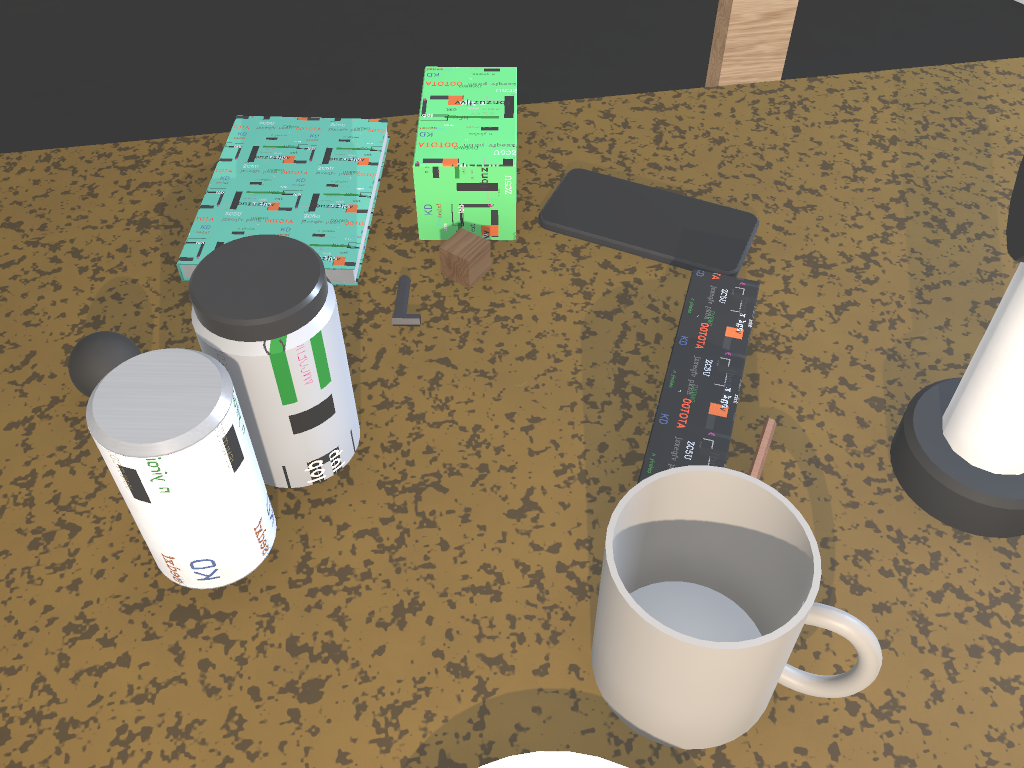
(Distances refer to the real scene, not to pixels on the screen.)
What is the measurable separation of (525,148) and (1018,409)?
43.0cm

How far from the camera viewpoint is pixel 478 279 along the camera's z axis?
686 millimetres

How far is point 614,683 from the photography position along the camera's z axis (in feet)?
1.515

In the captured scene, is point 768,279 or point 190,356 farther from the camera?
point 768,279

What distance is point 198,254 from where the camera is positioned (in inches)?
26.80

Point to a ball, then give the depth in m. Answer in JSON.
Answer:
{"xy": [98, 358], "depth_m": 0.583}

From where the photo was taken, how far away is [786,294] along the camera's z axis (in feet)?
2.220

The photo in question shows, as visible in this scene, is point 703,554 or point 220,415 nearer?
point 220,415

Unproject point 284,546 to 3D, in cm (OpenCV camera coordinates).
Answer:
(-12.5, 8.9, 54.3)

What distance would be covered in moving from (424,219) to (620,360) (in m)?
0.178

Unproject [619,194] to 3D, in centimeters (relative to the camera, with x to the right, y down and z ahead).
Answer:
(8.0, -14.1, 73.7)

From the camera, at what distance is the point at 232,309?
474mm

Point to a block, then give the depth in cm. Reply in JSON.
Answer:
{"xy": [465, 257], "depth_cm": 66.5}

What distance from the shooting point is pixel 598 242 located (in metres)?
0.708

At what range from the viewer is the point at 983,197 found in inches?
29.41

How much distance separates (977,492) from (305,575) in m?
0.360

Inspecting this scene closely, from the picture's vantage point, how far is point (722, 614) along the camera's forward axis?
1.676ft

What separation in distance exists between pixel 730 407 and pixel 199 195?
17.17 inches

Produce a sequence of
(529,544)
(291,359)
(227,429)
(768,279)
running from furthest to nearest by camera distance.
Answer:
(768,279)
(529,544)
(291,359)
(227,429)
